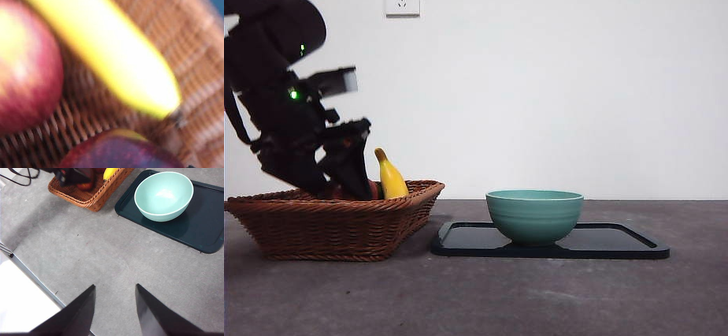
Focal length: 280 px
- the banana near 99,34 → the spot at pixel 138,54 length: 2.5 centimetres
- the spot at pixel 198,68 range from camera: 15.9 centimetres
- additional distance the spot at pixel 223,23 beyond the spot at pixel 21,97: 9.6 centimetres
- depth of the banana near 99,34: 16.0 centimetres
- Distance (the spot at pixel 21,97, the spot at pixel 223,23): 17.0 centimetres
